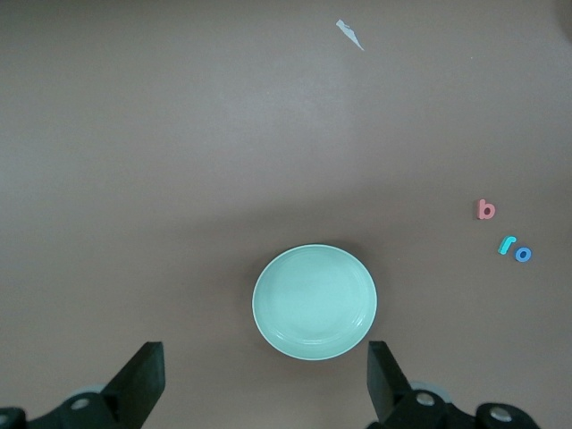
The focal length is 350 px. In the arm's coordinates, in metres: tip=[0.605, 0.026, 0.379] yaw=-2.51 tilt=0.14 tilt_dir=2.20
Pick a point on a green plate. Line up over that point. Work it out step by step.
Green plate: pixel (315, 298)
Where the gripper would land: (282, 203)
Offset right in the picture ≈ 0.050 m
Offset up in the picture ≈ -0.158 m
Picture right, in the arm's axes = (cos(yaw), sin(yaw)) = (cos(-2.51), sin(-2.51)) = (-0.807, -0.590)
Picture up, in the arm's axes = (-sin(yaw), cos(yaw)) = (0.590, -0.807)
Move = offset right × picture right + offset up × picture up = 0.050 × (-0.807, -0.590) + (-0.158) × (0.590, -0.807) = (-0.134, 0.098) m
Target = tip + move = (0.605, 0.026) + (-0.134, 0.098) = (0.471, 0.124) m
Length of the move = √((-0.134)² + 0.098²) = 0.166 m
Lined up to begin with (within 0.02 m)? 0.166 ≥ 0.02, so no
